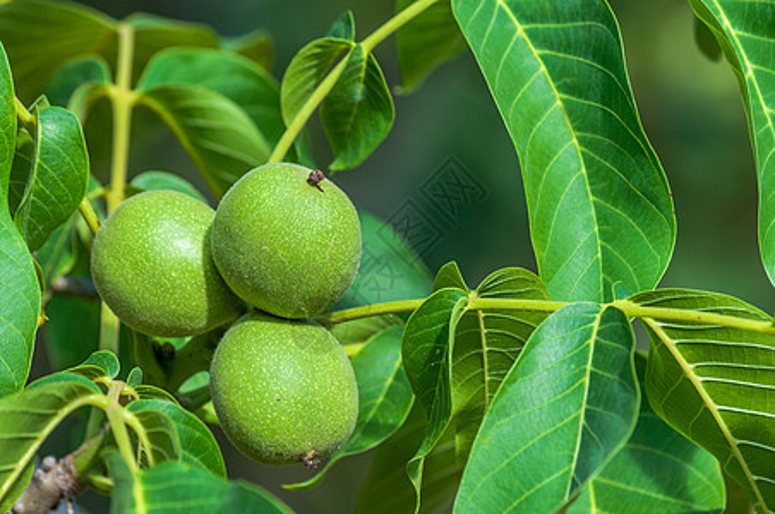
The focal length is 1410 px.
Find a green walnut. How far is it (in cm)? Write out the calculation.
Position in the image: (287, 240)
Opposite edges: (247, 173), (328, 307)
Apparent size = sqrt((328 - 247)^2 + (307 - 173)^2) = 157 px
Real size ≈ 4.4 cm
Depth = focal length * real size / apparent size = 1410 * 4.4 / 157 = 39.5 cm
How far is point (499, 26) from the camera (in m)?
0.42
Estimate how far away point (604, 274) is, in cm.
39.7
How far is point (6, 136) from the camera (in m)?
0.38
